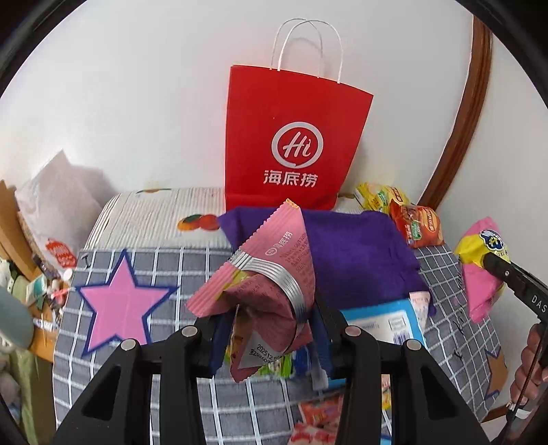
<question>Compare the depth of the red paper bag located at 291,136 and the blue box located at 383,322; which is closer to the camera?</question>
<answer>the blue box</answer>
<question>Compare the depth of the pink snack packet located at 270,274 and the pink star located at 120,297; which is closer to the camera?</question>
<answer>the pink snack packet</answer>
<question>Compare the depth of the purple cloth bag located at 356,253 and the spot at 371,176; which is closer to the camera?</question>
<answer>the purple cloth bag located at 356,253</answer>
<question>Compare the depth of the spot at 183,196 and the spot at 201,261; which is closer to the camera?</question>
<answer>the spot at 201,261</answer>
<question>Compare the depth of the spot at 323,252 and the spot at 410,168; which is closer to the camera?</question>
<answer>the spot at 323,252</answer>
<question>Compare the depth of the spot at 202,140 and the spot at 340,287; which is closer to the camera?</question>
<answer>the spot at 340,287</answer>
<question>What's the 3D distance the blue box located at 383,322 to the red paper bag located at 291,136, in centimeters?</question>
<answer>29.3 cm</answer>
